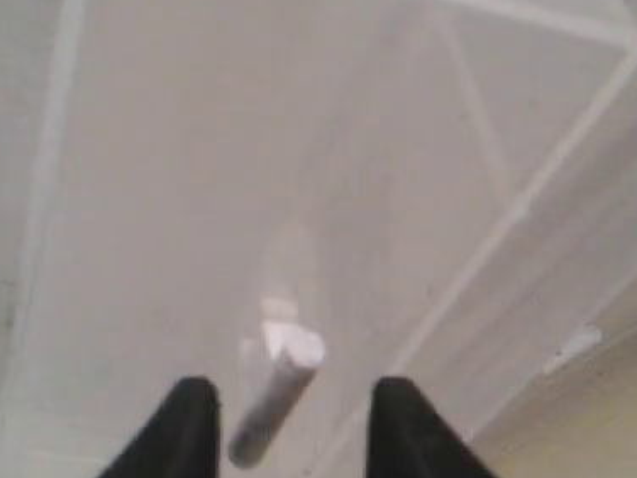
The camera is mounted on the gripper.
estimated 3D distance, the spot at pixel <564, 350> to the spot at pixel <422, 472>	277 millimetres
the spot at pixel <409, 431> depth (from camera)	100 millimetres
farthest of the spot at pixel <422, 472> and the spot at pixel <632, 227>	The spot at pixel <632, 227>
